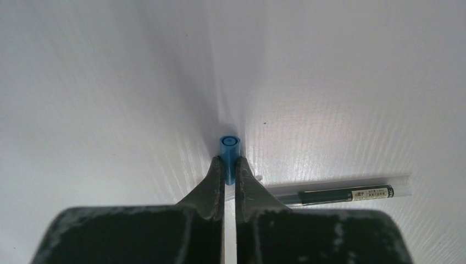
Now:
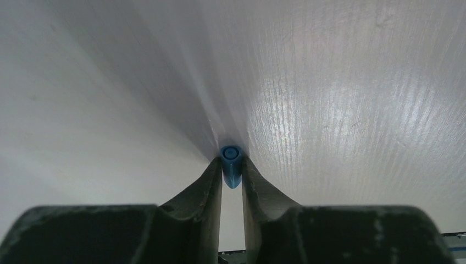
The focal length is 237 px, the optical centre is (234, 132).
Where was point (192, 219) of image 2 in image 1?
on the gripper
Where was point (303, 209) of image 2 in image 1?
on the gripper
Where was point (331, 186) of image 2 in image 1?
out of view
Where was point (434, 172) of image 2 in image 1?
out of view
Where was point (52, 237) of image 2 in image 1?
on the gripper
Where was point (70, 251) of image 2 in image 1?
on the gripper
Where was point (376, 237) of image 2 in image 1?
on the gripper
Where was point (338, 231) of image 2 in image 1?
on the gripper
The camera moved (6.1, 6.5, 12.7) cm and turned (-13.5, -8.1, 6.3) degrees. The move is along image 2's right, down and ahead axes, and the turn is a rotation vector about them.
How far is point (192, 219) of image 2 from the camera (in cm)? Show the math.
Same point in image 1: it moves with the camera, so can't triangulate
Estimated depth ≈ 4.7 cm
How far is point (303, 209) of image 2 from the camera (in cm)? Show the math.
Same point in image 1: it moves with the camera, so can't triangulate
Estimated depth ≈ 3.3 cm
